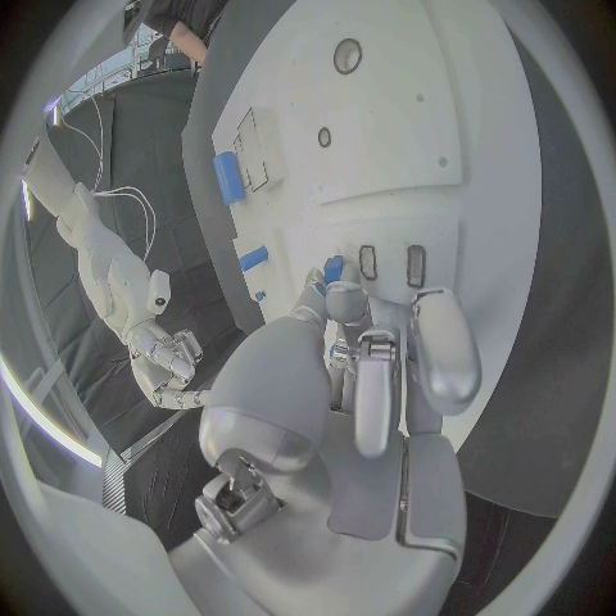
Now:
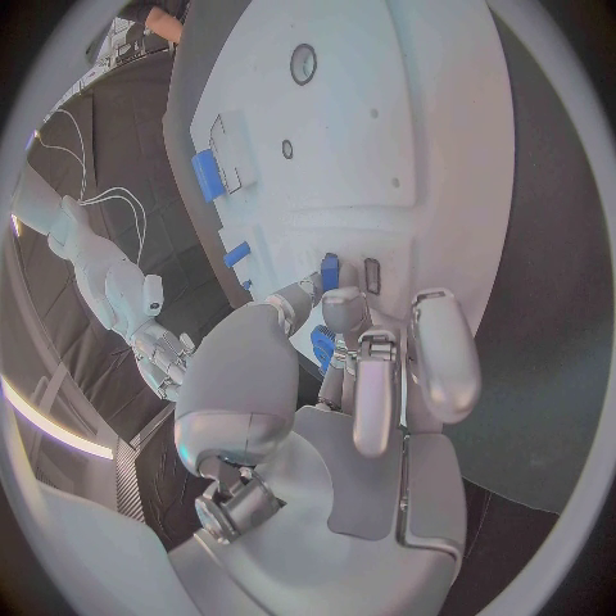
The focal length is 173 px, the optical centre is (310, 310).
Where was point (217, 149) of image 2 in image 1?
[243, 147]
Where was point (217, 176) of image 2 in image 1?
[238, 177]
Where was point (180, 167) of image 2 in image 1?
[197, 177]
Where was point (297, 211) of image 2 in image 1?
[329, 204]
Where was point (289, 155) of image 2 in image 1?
[326, 144]
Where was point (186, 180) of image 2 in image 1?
[202, 190]
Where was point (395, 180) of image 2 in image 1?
[443, 159]
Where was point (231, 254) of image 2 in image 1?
[246, 258]
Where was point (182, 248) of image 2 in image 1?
[191, 265]
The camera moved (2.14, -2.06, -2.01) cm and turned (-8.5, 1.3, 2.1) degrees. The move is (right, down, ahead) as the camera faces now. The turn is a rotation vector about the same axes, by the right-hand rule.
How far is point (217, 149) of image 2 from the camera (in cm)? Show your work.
In image 1: (243, 147)
Lens distortion: too large to triangulate
Depth by eye ≈ 15.0 cm
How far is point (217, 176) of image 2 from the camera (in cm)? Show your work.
In image 1: (238, 177)
Lens distortion: too large to triangulate
Depth by eye ≈ 19.7 cm
